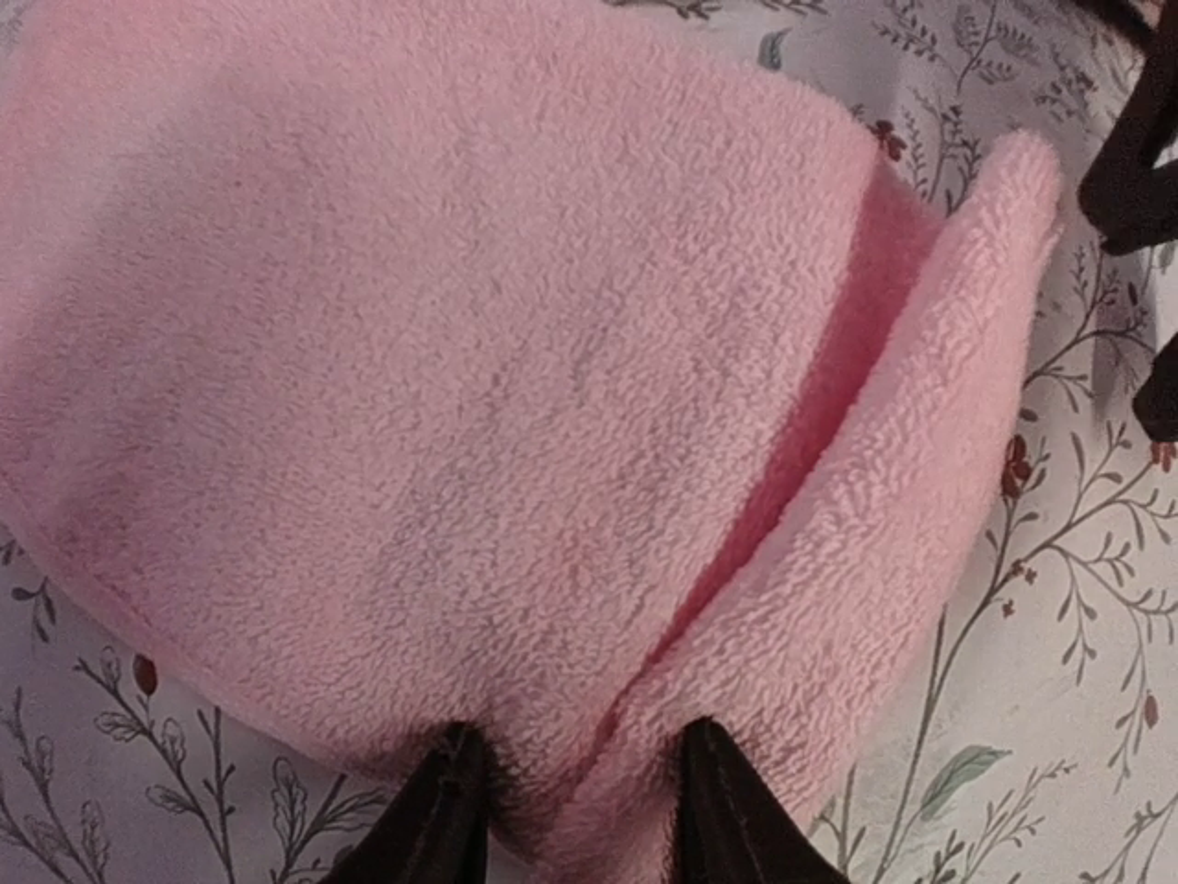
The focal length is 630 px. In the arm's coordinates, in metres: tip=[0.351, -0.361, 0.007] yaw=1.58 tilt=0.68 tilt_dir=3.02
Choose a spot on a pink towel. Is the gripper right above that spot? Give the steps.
Pink towel: pixel (505, 367)
Where the gripper would land: (585, 750)
Offset right in the picture: about -0.013 m
Offset up in the picture: about 0.063 m
Picture right, in the arm's axes = (cos(yaw), sin(yaw)) = (cos(1.58), sin(1.58)) = (-0.009, 1.000)
Picture up, in the arm's axes = (-sin(yaw), cos(yaw)) = (-1.000, -0.009)
Move = offset right * picture right + offset up * picture up = -0.013 * (-0.009, 1.000) + 0.063 * (-1.000, -0.009) = (-0.063, -0.014) m
Target = tip + move = (0.351, -0.361) + (-0.063, -0.014) = (0.288, -0.375) m
Distance to move = sqrt((-0.063)^2 + (-0.014)^2) = 0.065 m
Lined up (within 0.02 m)? 0.065 >= 0.02, so no
